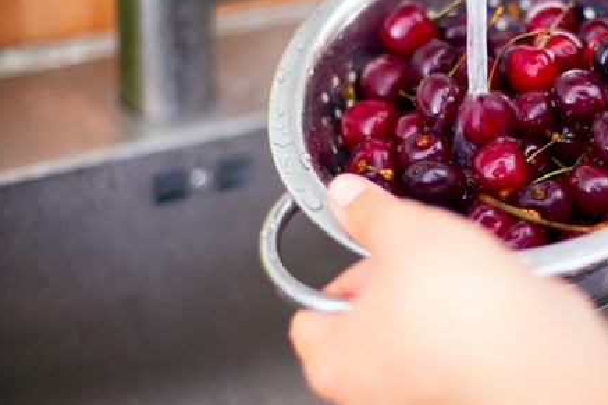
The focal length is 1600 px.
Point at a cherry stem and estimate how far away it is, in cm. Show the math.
Position in the image: (536, 216)
Endpoints: (479, 199), (604, 226)
Size in pixels = √((604 - 479)² + (226 - 199)²) = 128 px
Real size ≈ 5.0 cm
Distance = focal length × real size / size in pixels = 1600 × 5.0 / 128 = 62.5 cm
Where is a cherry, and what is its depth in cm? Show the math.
Position in the image: (433, 181)
Endpoints: (402, 177), (462, 185)
Size in pixels = √((462 - 402)² + (185 - 177)²) = 61 px
Real size ≈ 2.4 cm
Distance = focal length × real size / size in pixels = 1600 × 2.4 / 61 = 63.0 cm
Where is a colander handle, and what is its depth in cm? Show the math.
Position in the image: (281, 270)
Endpoints: (267, 215), (323, 312)
Size in pixels = √((323 - 267)² + (312 - 215)²) = 112 px
Real size ≈ 4.1 cm
Distance = focal length × real size / size in pixels = 1600 × 4.1 / 112 = 58.6 cm
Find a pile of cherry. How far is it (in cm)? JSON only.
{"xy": [528, 120], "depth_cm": 66.6}
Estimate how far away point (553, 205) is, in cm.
63.0
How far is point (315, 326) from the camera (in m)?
0.578
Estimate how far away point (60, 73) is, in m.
0.872
